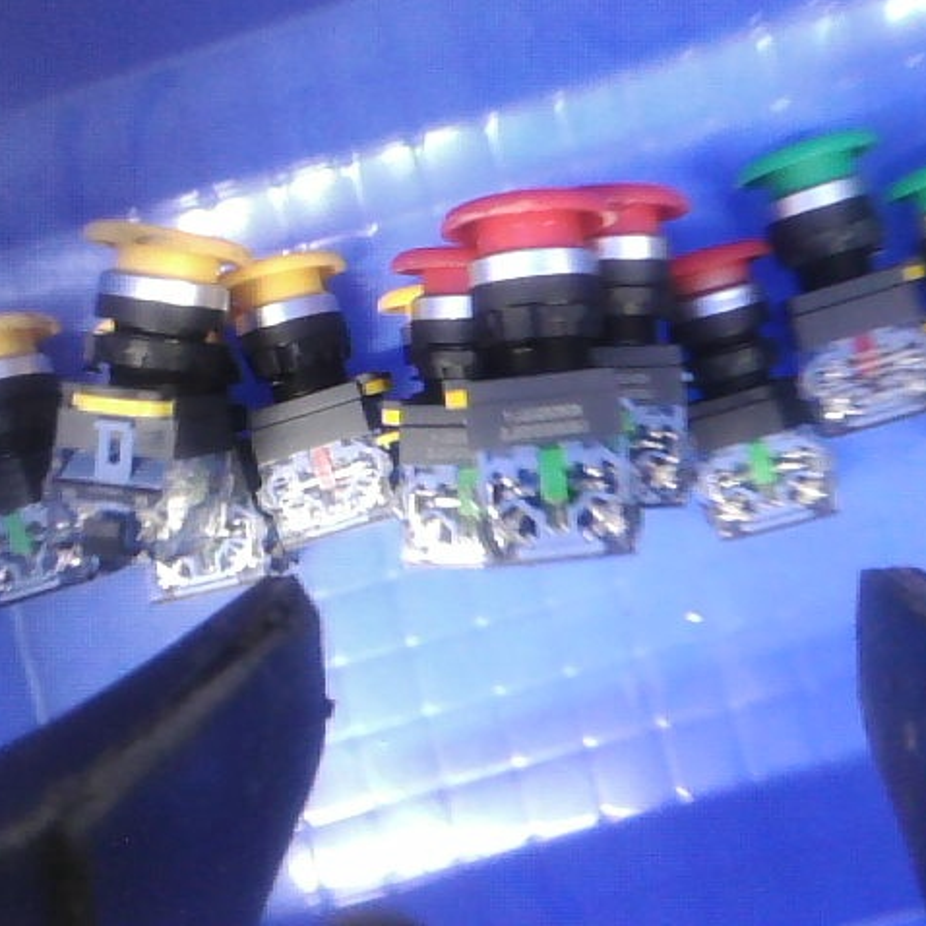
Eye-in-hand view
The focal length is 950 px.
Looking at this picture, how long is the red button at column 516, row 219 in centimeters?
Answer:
3.4 centimetres
